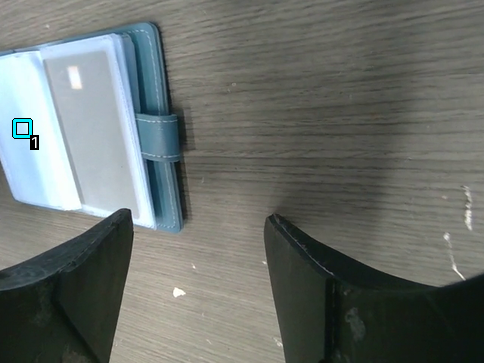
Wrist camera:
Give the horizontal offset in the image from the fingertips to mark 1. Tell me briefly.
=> The side offset from the fingertips to mark 1 works out to 11.1 cm left.
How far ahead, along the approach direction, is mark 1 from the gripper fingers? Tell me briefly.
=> Depth-wise, along the approach, mark 1 lies in front of the fingers by 7.3 cm.
